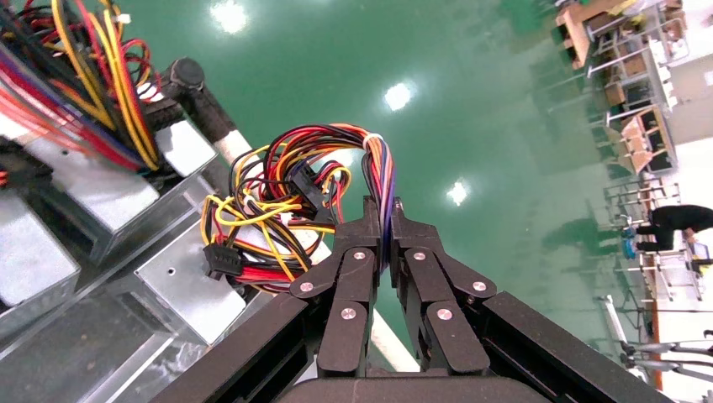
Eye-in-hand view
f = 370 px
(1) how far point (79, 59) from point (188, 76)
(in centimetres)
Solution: Approximately 14.2 cm.
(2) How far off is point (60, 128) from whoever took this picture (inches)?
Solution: Depth: 8.0 in.
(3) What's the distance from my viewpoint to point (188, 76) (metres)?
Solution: Roughly 0.328 m from the viewpoint.
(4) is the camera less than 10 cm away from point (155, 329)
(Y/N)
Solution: N
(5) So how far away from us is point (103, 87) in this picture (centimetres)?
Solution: 20.0 cm from the camera.
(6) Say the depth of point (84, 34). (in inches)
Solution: 7.9 in from the camera.
